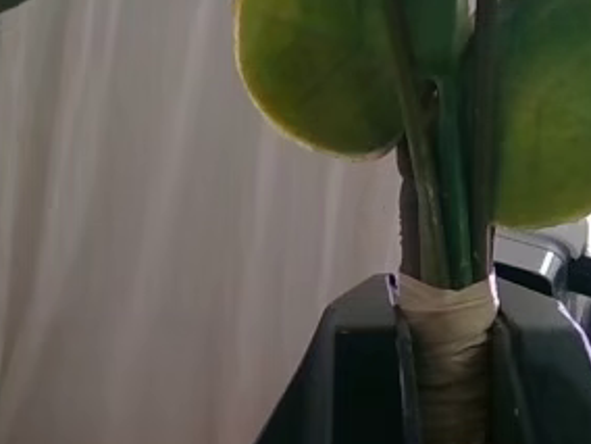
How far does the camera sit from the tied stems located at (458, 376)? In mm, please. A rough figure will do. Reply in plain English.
The distance from the camera to the tied stems located at (458, 376) comes out to 82 mm.
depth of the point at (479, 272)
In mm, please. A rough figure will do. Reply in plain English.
The estimated depth of the point at (479, 272) from the camera is 83 mm.
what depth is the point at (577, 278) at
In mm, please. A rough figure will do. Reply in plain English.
The camera sees the point at (577, 278) at a depth of 283 mm.
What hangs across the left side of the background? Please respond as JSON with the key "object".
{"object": "pale curtain or draped fabric"}
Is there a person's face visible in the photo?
No, there is not.
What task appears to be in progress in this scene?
A gripper appears to be grasping or handling a plant by its wrapped stems.
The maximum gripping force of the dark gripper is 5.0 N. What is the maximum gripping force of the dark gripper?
The maximum gripping force of the dark gripper is 5.0 N.
